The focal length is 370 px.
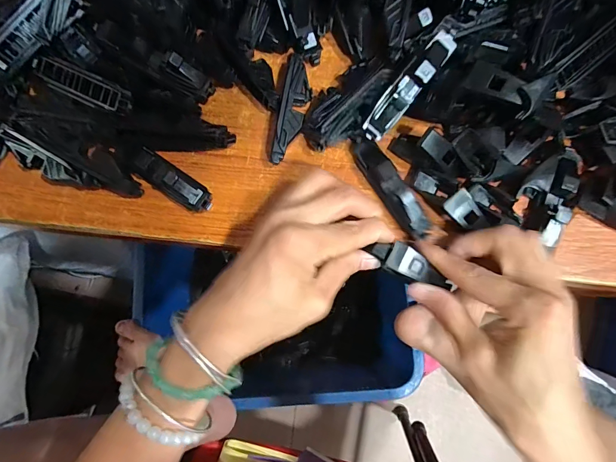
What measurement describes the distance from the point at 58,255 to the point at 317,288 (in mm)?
694

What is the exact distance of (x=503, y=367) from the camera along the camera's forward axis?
18.5 centimetres

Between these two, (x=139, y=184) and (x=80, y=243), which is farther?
(x=80, y=243)

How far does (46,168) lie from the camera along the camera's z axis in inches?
9.97

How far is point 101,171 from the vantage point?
0.246 meters

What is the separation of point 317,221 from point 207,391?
0.381 ft

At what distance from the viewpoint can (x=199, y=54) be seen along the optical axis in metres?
0.259

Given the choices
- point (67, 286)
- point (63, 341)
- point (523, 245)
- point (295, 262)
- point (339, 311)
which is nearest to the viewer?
point (295, 262)

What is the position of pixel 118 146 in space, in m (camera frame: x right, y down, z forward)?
(-0.128, -0.057, 0.250)

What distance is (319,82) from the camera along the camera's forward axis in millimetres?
274

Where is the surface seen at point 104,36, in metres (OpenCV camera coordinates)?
(-0.131, -0.126, 0.239)

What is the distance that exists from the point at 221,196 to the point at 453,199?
6.09 inches

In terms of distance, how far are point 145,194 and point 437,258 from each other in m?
0.201

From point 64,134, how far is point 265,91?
0.456 feet

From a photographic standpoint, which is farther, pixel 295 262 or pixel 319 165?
pixel 319 165

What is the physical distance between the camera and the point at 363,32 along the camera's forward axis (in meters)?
0.258

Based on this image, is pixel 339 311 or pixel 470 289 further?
pixel 339 311

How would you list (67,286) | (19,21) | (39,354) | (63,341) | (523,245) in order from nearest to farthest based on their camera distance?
(523,245), (19,21), (39,354), (63,341), (67,286)

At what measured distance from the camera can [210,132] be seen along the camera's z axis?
0.249 meters

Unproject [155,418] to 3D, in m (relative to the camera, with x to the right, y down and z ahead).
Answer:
(-0.086, 0.106, 0.209)

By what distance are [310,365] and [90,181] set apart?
542mm

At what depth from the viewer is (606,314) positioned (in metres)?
0.767

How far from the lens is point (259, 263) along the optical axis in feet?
0.645
